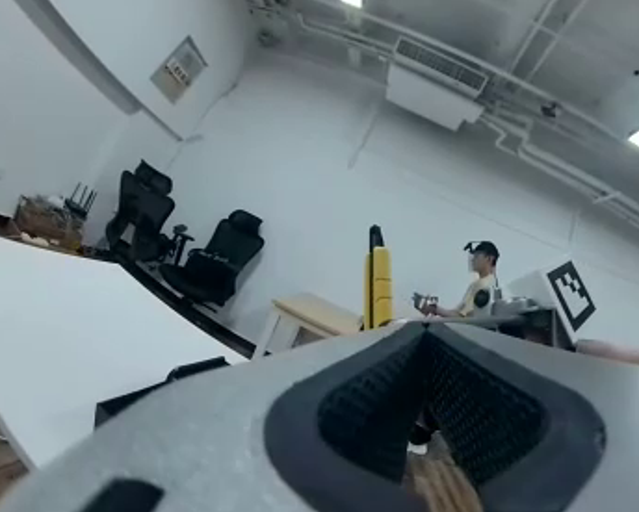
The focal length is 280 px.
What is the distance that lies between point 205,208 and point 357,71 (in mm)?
2246

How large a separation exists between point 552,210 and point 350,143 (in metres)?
2.407

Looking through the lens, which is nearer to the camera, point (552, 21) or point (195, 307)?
point (552, 21)

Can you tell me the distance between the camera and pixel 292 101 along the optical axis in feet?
9.680

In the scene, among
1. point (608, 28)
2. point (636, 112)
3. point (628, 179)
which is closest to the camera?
point (608, 28)

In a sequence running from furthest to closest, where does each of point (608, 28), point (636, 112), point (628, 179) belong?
point (628, 179)
point (636, 112)
point (608, 28)

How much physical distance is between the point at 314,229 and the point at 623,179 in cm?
365.5

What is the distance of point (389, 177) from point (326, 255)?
3.299 feet

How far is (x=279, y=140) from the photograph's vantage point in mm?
2943

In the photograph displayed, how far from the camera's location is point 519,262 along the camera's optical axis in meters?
2.422

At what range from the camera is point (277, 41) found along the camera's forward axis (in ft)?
9.655

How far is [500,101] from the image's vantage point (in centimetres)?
201.3

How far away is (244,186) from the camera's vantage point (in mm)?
2970

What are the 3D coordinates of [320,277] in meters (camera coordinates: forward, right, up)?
(2.811, 0.006, -0.205)

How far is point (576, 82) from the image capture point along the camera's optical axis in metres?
1.590

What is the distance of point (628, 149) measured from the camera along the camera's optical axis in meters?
1.751

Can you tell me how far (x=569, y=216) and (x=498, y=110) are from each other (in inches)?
60.62

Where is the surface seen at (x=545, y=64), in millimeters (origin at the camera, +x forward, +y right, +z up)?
(1647, 2054, 1794)

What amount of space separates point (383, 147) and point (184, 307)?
2.459 meters

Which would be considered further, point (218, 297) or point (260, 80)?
point (260, 80)

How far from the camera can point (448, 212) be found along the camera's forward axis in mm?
2593

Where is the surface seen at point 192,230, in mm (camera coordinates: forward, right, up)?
(3032, -1327, 217)

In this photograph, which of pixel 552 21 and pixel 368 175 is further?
pixel 368 175
